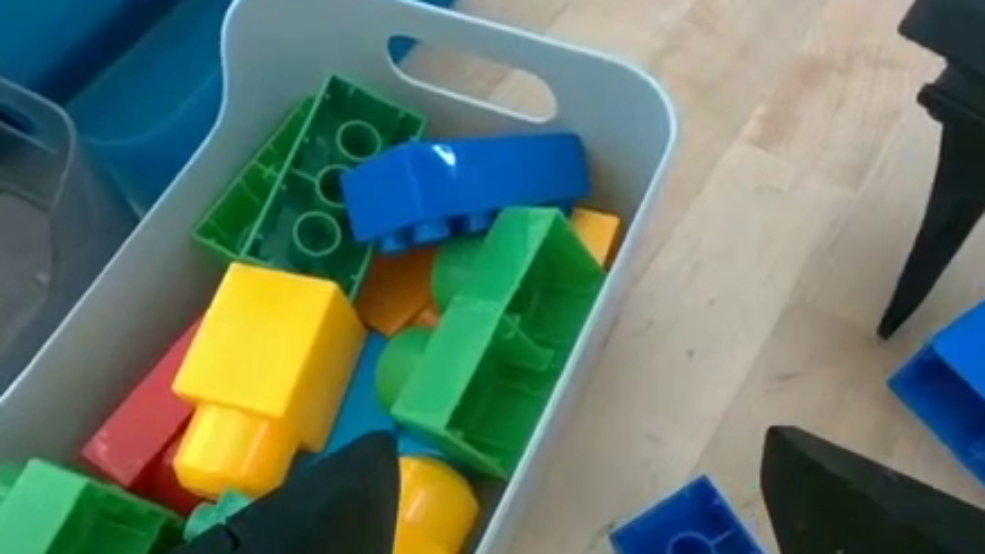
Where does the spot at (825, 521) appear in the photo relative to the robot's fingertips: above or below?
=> In the photo, the spot at (825, 521) is below the robot's fingertips.
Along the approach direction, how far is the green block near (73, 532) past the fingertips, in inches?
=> The green block near (73, 532): 1.7 in.
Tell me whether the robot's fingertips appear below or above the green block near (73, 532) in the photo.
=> In the photo, the robot's fingertips are above the green block near (73, 532).
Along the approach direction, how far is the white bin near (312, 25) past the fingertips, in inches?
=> The white bin: 5.5 in.
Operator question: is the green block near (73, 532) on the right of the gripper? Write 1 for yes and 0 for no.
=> 0
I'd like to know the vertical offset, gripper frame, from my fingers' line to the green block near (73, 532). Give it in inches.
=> It's 1.8 in down.
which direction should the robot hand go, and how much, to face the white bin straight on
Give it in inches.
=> Go 2.7 in left and 2.6 in up.
